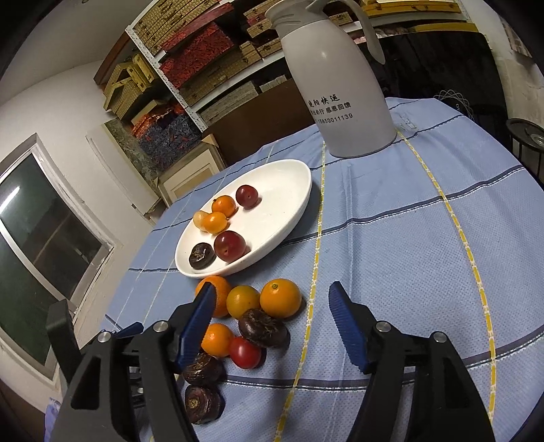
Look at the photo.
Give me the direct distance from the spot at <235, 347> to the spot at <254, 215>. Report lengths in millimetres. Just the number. 221
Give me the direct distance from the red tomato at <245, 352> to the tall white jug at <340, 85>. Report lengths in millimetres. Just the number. 346
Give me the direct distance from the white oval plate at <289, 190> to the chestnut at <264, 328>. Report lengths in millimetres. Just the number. 228
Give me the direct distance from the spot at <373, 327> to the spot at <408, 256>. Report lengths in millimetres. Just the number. 119
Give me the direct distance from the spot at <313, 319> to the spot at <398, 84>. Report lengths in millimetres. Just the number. 1185
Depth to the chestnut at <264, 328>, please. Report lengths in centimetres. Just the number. 15.4
